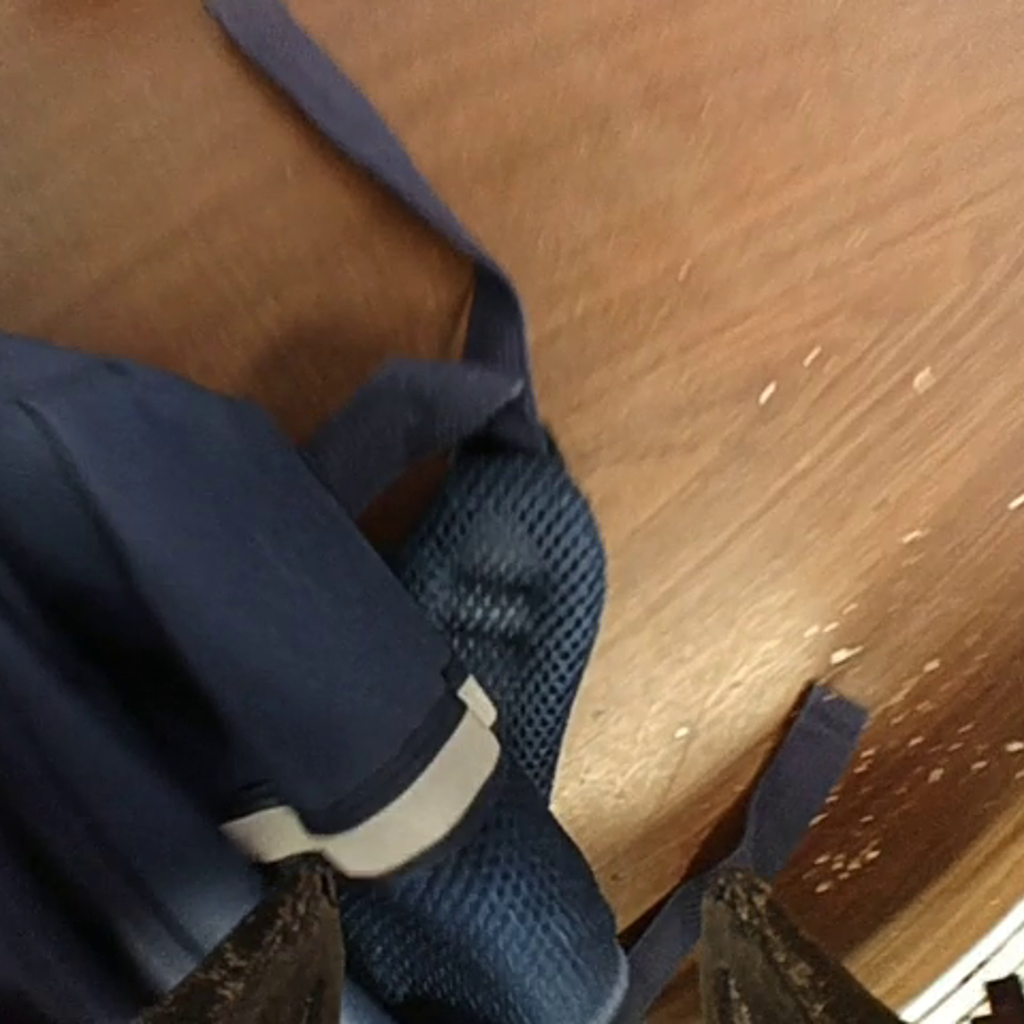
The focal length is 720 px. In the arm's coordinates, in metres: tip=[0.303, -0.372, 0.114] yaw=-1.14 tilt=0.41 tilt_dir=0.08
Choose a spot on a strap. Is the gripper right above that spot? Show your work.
Strap: at (370, 150)
Going straight down, the gripper lands at: (461, 698)
Error right in the picture ~ -0.029 m
Error up in the picture ~ 0.162 m
Picture right, in the arm's axes = (cos(yaw), sin(yaw)) = (cos(-1.14), sin(-1.14)) = (0.418, -0.909)
Picture up, in the arm's axes = (-sin(yaw), cos(yaw)) = (0.909, 0.418)
Move = error right * picture right + error up * picture up = -0.029 * (0.418, -0.909) + 0.162 * (0.909, 0.418) = (0.135, 0.094) m
Target = tip + move = (0.303, -0.372) + (0.135, 0.094) = (0.438, -0.278) m
Length of the move = sqrt(0.135**2 + 0.094**2) = 0.165 m
Lined up (within 0.02 m)? 0.165 >= 0.02, so no
